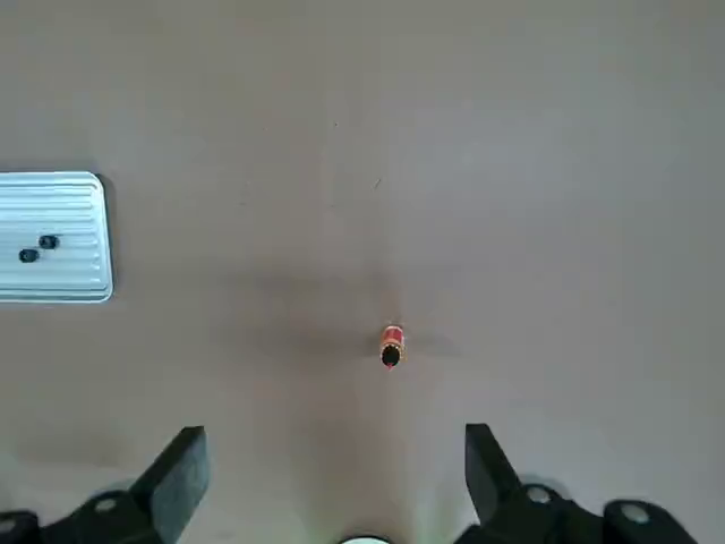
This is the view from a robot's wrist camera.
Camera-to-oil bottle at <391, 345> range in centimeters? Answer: Close to 56.9 cm.
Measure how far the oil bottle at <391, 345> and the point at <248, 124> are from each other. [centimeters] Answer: Around 36.8 cm, point to point.
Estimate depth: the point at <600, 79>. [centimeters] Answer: It's about 56.6 cm away.
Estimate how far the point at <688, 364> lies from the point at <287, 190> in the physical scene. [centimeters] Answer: Estimated: 61.5 cm.
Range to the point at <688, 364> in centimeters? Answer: The camera is 60.8 cm from the point at <688, 364>.
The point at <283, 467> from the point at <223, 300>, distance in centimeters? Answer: Somewhere around 28.3 cm.
